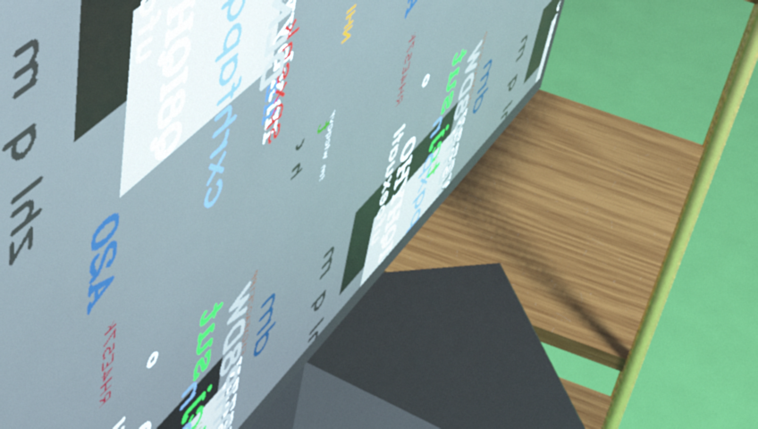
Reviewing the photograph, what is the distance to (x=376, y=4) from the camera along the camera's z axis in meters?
0.53

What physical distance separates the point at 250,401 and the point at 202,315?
0.09 metres

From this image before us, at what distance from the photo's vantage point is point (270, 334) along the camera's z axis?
1.875 feet

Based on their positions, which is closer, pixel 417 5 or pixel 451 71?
pixel 417 5

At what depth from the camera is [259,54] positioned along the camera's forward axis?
452 millimetres

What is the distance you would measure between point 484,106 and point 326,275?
0.503 feet

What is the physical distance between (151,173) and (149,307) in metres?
0.05

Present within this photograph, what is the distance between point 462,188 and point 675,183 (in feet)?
0.62

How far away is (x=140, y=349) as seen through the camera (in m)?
0.46

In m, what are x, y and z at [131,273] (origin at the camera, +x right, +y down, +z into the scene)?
(-0.068, 0.016, 0.435)

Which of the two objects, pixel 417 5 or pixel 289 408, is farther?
pixel 289 408

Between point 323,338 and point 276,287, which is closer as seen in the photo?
point 276,287

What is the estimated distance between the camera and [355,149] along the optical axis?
57.2cm

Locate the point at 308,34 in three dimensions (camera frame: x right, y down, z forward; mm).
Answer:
(-22, -55, 481)

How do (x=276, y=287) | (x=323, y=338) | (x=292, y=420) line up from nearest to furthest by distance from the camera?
(x=276, y=287) < (x=323, y=338) < (x=292, y=420)

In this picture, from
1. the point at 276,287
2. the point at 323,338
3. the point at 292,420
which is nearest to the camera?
the point at 276,287

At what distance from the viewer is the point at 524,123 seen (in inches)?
53.29

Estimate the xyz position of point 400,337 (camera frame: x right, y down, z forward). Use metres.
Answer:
(0.012, 0.065, 0.825)

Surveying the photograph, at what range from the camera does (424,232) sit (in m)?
1.22

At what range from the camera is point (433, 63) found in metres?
0.62

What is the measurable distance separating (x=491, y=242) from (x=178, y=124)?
813mm

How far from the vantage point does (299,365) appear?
0.62 m

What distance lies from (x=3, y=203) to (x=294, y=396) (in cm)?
33.2
